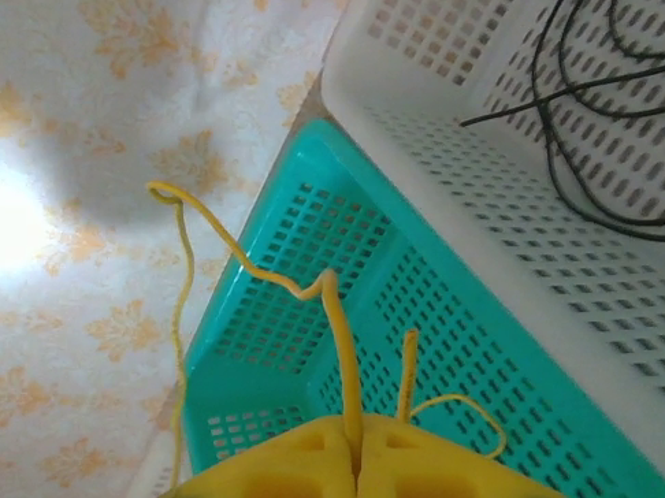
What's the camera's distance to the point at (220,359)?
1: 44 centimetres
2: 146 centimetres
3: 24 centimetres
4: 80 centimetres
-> 1: 44 centimetres
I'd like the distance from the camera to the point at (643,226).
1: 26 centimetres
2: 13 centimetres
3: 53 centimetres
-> 1: 26 centimetres
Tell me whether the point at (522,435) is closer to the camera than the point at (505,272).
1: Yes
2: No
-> 2: No
